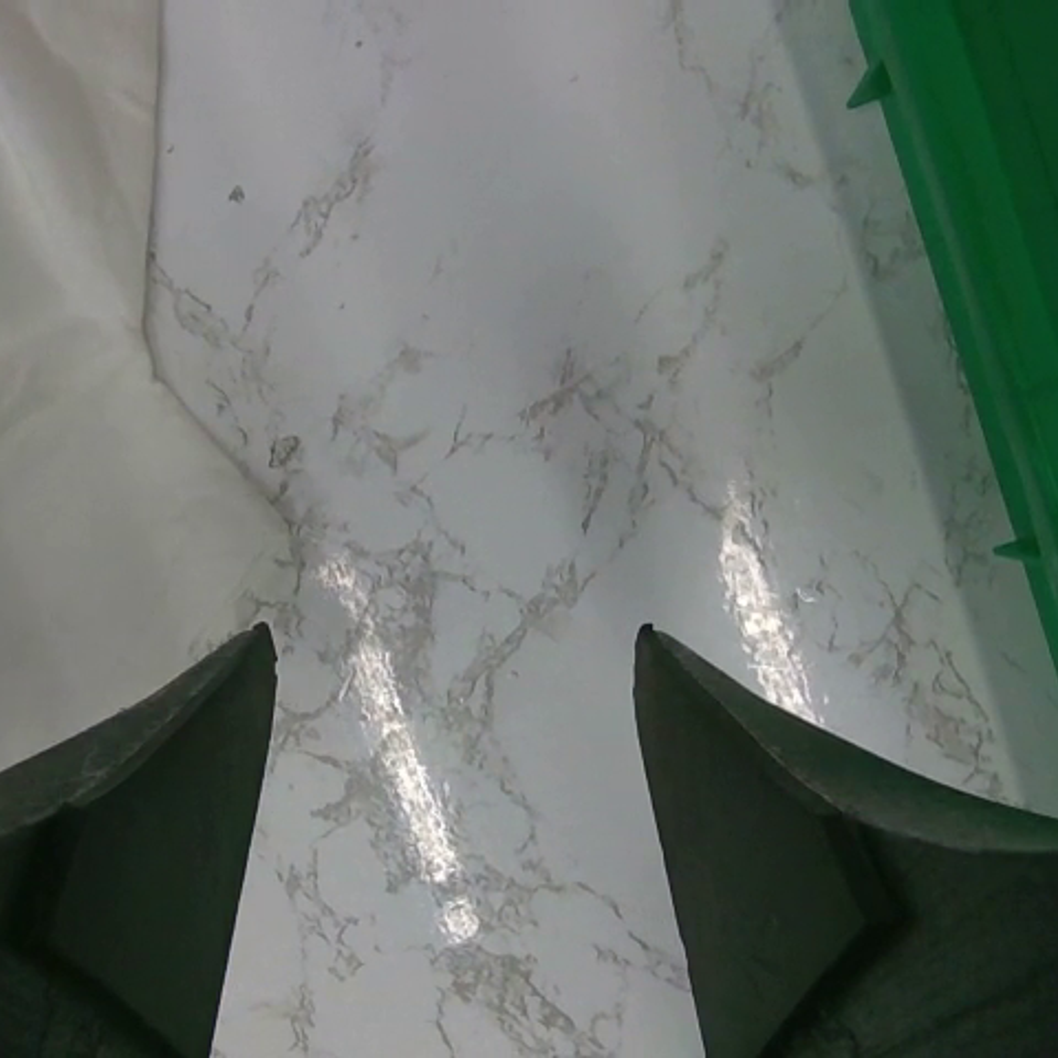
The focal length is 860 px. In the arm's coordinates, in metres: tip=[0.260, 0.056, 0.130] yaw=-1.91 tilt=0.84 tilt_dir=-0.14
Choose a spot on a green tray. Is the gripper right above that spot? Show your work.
Green tray: pixel (1028, 109)
Going straight down, the gripper lands at: (540, 579)
Offset right in the image ≈ 0.130 m
Offset up in the image ≈ 0.127 m
Image right, in the arm's axes = (cos(yaw), sin(yaw)) = (cos(-1.91), sin(-1.91)) = (-0.333, -0.943)
Image up, in the arm's axes = (-sin(yaw), cos(yaw)) = (0.943, -0.333)
Move = offset right × image right + offset up × image up = 0.130 × (-0.333, -0.943) + 0.127 × (0.943, -0.333) = (0.076, -0.165) m
Target = tip + move = (0.260, 0.056) + (0.076, -0.165) = (0.336, -0.109) m
Distance to move = √(0.076² + (-0.165)²) = 0.182 m
Lined up (within 0.02 m)? 0.182 ≥ 0.02, so no
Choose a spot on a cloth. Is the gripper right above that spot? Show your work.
Cloth: pixel (14, 538)
Going straight down, the gripper lands at: (540, 579)
Offset right in the image ≈ -0.183 m
Offset up in the image ≈ 0.013 m
Image right, in the arm's axes = (cos(yaw), sin(yaw)) = (cos(-1.91), sin(-1.91)) = (-0.333, -0.943)
Image up, in the arm's axes = (-sin(yaw), cos(yaw)) = (0.943, -0.333)
Move = offset right × image right + offset up × image up = -0.183 × (-0.333, -0.943) + 0.013 × (0.943, -0.333) = (0.073, 0.168) m
Target = tip + move = (0.260, 0.056) + (0.073, 0.168) = (0.333, 0.224) m
Distance to move = √(0.073² + 0.168²) = 0.183 m
Lined up (within 0.02 m)? 0.183 ≥ 0.02, so no
